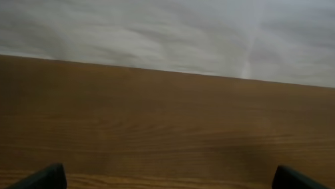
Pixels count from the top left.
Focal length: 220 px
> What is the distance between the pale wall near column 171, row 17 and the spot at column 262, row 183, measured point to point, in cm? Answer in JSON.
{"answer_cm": 43.9}
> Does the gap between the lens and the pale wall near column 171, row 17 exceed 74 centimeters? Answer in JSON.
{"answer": false}
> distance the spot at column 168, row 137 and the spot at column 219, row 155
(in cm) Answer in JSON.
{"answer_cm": 9.2}
